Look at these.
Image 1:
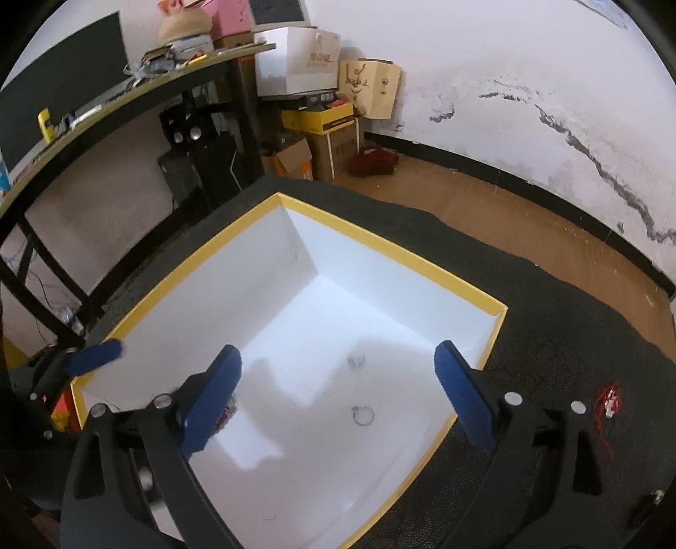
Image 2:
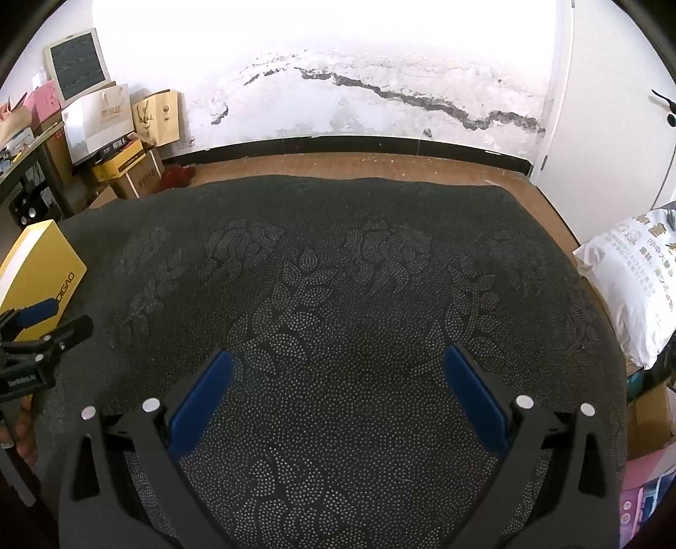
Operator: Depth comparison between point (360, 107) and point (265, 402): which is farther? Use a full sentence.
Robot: Measured from the camera, the farther of point (360, 107) and point (265, 402) is point (360, 107).
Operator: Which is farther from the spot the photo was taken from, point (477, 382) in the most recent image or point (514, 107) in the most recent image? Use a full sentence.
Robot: As for point (477, 382) in the most recent image and point (514, 107) in the most recent image, the farther away is point (514, 107) in the most recent image.
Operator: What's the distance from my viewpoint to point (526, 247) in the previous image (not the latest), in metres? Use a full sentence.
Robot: Along the camera's viewing axis, point (526, 247) in the previous image (not the latest) is 0.931m out.
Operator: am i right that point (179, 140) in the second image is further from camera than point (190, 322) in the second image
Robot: Yes.
